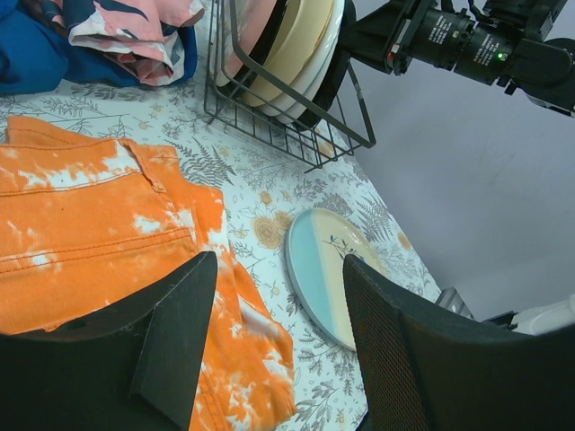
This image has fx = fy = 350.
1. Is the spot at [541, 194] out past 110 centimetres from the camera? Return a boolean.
False
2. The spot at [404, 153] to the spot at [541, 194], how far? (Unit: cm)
About 24.6 centimetres.
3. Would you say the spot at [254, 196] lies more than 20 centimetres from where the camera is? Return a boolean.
True
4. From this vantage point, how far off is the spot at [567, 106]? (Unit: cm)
About 34.6 centimetres.
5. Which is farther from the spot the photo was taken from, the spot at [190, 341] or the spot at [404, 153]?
The spot at [404, 153].
